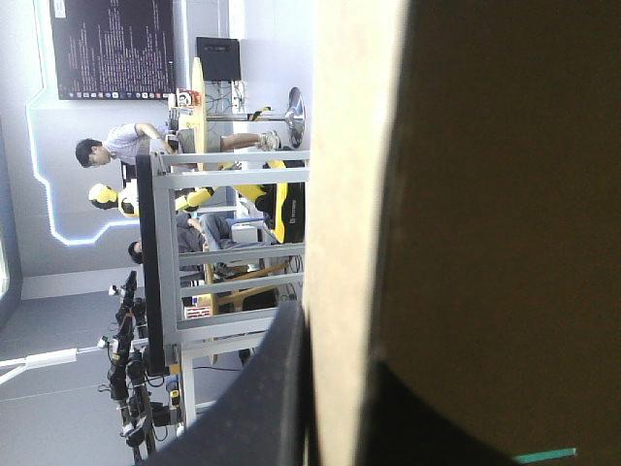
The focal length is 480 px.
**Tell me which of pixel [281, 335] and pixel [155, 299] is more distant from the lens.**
That's pixel [155, 299].

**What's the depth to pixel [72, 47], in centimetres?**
Around 505 cm.

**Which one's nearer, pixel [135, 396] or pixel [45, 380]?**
Looks like pixel [135, 396].

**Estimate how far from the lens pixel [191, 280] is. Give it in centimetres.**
I'd say 400 cm.

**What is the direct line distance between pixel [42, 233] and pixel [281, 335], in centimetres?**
Roughly 618 cm in a straight line.

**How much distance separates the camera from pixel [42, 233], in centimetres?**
Maybe 550 cm.

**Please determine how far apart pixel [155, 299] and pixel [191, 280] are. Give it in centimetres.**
Somewhere around 225 cm.

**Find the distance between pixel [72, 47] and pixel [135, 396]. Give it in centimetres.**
It's about 429 cm.

